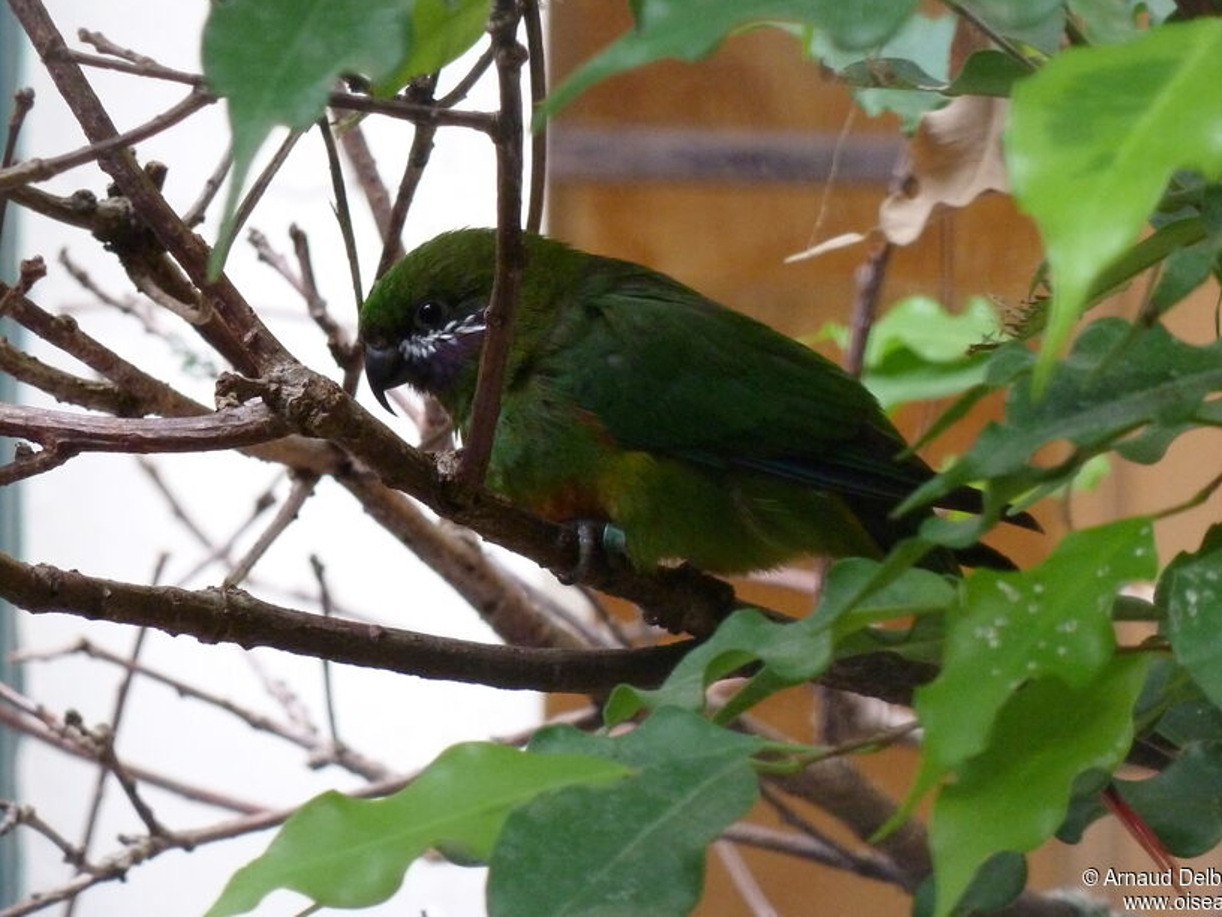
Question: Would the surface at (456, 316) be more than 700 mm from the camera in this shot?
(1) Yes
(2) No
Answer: (2)

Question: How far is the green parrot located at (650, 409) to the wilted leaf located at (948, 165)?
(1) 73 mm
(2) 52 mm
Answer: (1)

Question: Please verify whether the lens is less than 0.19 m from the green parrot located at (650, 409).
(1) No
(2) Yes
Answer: (1)

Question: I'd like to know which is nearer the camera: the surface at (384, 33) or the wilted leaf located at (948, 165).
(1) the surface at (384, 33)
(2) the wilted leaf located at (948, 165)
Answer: (1)

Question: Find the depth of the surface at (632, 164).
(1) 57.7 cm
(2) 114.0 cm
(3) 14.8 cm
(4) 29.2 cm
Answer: (1)

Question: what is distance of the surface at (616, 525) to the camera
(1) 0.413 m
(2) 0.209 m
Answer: (1)

